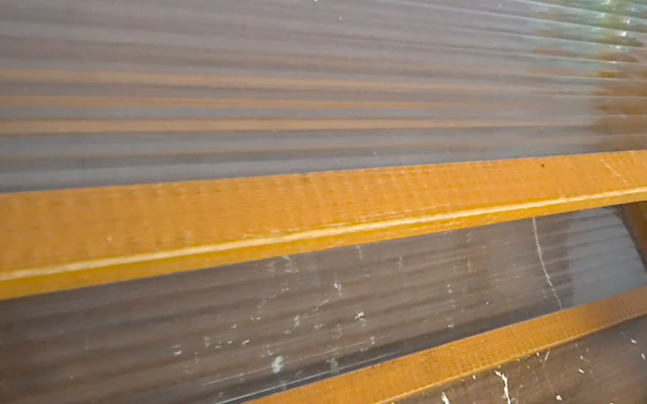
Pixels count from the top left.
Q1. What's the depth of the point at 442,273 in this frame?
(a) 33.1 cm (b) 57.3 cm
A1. a

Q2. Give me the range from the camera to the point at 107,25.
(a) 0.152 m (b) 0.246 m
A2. a

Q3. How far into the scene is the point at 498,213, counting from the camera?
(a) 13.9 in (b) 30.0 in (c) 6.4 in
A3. c

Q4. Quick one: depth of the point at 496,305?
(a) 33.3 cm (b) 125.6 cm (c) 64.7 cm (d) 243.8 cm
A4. a

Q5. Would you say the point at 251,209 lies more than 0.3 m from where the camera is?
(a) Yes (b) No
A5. b

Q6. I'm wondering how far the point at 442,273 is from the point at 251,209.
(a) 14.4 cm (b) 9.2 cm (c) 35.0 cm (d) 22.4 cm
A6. d

